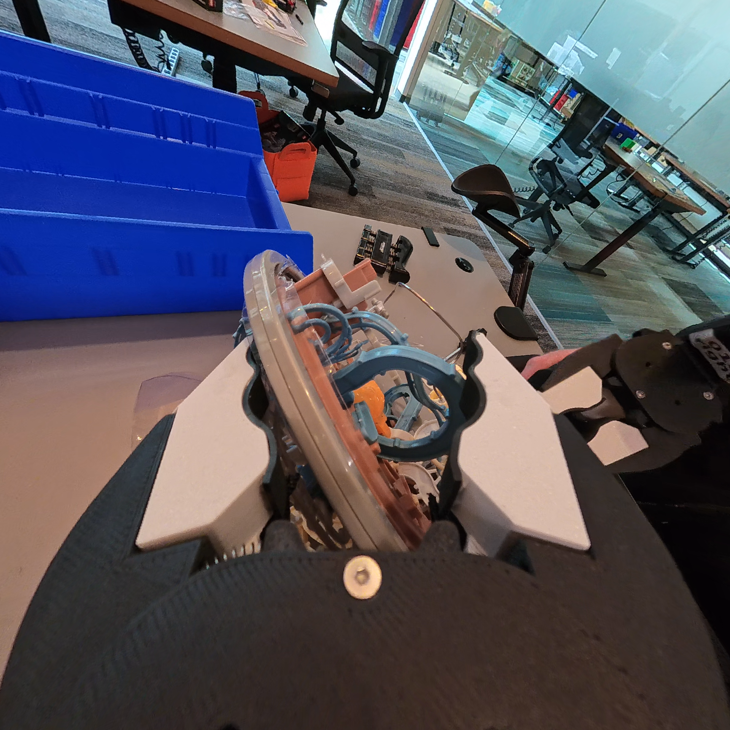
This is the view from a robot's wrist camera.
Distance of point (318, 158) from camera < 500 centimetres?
yes
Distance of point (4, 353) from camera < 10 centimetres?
no
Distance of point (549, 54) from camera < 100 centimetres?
no
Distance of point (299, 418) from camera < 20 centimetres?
yes
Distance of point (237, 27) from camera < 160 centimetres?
yes
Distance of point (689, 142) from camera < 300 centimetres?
yes
